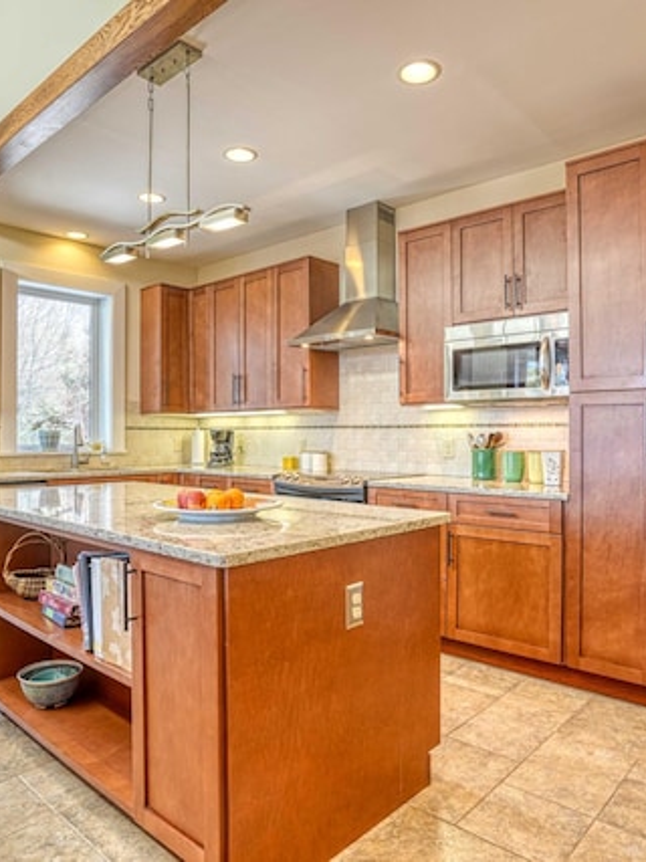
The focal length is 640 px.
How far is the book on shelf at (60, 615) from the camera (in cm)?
232.2
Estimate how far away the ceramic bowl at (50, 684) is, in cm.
248.2
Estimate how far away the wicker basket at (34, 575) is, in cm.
276.8
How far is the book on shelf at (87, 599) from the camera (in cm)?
207.8
